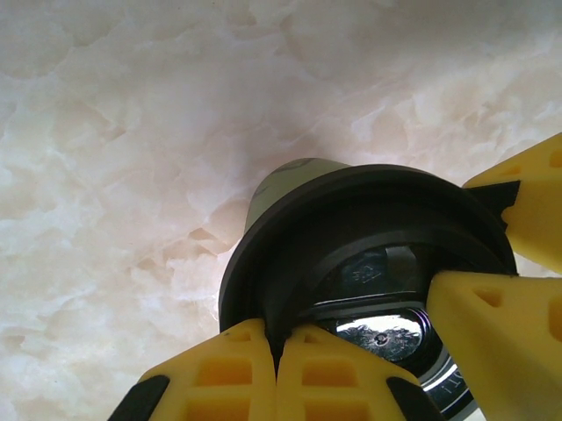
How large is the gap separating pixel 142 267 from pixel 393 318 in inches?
6.17

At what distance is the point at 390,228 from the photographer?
0.252ft

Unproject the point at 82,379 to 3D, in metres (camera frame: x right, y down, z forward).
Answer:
(-0.126, 0.108, 0.223)

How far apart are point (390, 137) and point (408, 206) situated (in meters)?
0.122

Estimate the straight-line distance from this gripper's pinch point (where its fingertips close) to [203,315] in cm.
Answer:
13.5

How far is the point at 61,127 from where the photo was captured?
0.174 metres

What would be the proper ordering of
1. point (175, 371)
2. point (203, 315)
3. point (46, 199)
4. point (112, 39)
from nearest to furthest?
1. point (175, 371)
2. point (112, 39)
3. point (46, 199)
4. point (203, 315)

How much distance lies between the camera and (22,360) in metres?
0.214

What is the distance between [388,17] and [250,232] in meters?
0.149

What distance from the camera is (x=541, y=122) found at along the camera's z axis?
0.658 feet

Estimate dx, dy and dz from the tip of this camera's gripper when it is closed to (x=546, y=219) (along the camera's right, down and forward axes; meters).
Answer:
(0.074, -0.032, 0.001)

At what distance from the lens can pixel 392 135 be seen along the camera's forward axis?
0.194m

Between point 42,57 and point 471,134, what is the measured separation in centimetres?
23.0

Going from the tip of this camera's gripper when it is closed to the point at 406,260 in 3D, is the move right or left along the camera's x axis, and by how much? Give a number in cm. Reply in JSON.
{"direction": "right", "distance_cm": 3.1}

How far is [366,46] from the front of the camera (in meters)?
0.178

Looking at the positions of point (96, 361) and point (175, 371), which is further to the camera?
point (96, 361)

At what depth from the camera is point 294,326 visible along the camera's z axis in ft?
0.275

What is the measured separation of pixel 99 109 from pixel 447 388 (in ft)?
0.619

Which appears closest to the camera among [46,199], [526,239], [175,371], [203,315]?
[175,371]

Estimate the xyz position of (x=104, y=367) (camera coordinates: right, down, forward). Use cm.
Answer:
(-11.1, 10.0, 22.2)

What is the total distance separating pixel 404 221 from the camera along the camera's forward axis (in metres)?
0.079

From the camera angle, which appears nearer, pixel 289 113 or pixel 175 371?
pixel 175 371

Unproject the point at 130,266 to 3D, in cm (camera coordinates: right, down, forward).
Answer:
(-8.5, 3.1, 20.2)

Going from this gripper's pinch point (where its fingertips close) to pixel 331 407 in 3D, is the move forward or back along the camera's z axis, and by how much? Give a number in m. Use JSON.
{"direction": "back", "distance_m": 0.035}

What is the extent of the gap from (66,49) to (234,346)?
0.167 meters

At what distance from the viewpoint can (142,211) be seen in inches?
7.58

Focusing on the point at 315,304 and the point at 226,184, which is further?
the point at 226,184
